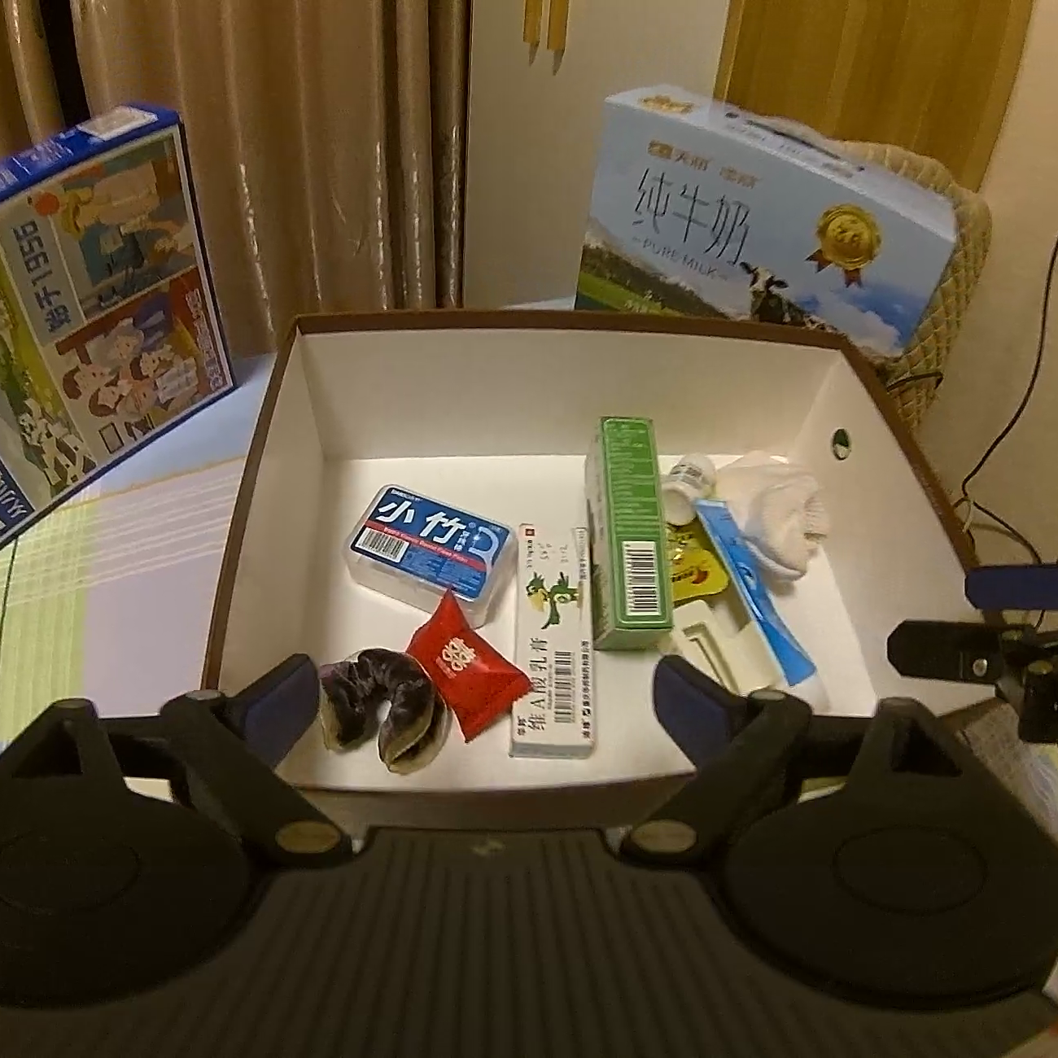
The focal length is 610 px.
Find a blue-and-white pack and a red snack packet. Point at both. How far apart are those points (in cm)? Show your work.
Blue-and-white pack: pixel (413, 545), depth ≈ 32.0 cm
Red snack packet: pixel (477, 681), depth ≈ 27.8 cm
Gap in the image plane ≈ 7.1 cm
Depth gap = 32.0 − 27.8 = 4.2 cm
Total distance = √(gap in the image plane² + depth gap²) = √(7.1² + 4.2²) = 8.2 cm
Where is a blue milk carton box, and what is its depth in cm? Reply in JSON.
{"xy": [34, 325], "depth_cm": 27.2}
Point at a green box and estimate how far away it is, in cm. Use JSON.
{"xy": [622, 472], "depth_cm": 30.1}
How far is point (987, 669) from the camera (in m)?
0.13
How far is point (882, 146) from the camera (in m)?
0.44
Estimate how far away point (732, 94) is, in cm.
40.6
